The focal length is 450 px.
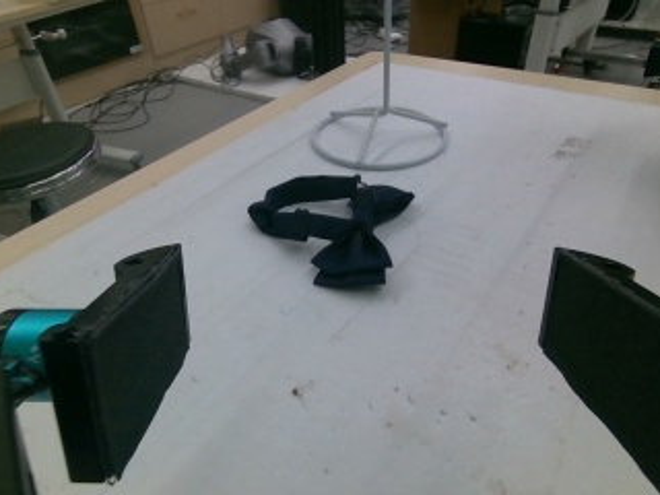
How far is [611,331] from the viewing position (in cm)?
7.9

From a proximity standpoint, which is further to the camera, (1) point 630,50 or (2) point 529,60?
(1) point 630,50

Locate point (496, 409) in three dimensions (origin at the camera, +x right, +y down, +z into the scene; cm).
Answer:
(8.2, 8.0, 22.2)

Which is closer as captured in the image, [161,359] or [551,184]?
[161,359]

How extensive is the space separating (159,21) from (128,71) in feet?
1.12

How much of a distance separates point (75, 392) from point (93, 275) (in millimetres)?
285

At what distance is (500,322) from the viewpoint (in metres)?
0.26

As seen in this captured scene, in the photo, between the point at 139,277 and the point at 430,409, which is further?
the point at 430,409

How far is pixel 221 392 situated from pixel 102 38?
107.96 inches

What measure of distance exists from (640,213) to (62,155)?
1053mm

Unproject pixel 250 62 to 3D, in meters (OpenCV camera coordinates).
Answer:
(-0.423, -0.980, 2.359)

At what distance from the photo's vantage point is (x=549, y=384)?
231 millimetres

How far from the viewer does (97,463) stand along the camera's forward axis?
66mm

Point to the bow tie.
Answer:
(333, 223)

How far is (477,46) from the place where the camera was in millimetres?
1989

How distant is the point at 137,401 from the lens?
0.07m

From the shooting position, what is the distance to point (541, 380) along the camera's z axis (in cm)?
23.3

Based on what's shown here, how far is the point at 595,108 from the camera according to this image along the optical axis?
1.601ft
